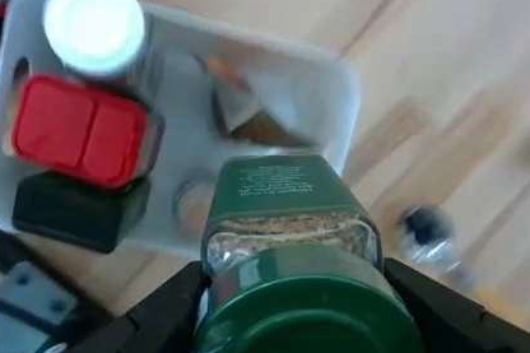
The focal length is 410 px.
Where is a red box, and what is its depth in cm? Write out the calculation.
Location: (77, 125)
Endpoints: (15, 112), (140, 148)
Size in the image = √((140 - 15)² + (148 - 112)²) = 130 px
True size ≈ 6.6 cm
Depth = focal length · true size / size in the image = 410 · 6.6 / 130 = 20.8 cm
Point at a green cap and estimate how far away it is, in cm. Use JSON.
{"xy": [300, 347], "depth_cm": 7.5}
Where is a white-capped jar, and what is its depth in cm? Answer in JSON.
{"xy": [97, 24], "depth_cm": 18.9}
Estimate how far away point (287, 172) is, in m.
0.136
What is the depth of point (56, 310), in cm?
29.5
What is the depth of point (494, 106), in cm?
32.6
